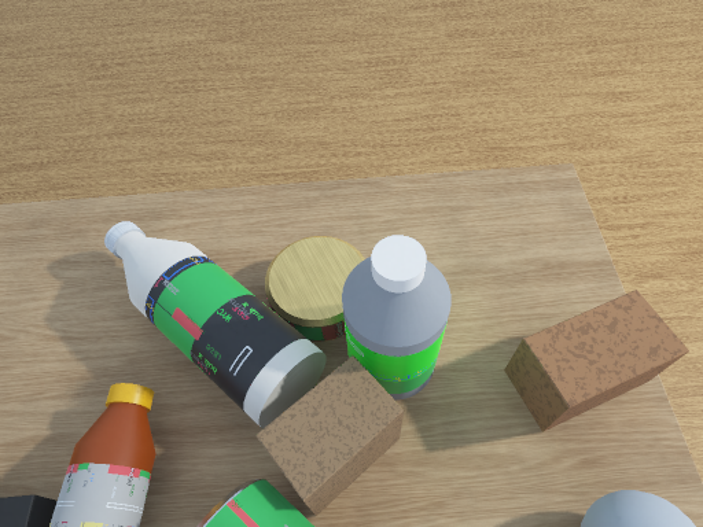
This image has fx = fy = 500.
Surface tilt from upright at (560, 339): 90°
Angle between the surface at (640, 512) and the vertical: 53°
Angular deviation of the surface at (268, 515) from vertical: 47°
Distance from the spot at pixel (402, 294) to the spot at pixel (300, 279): 13.6 cm
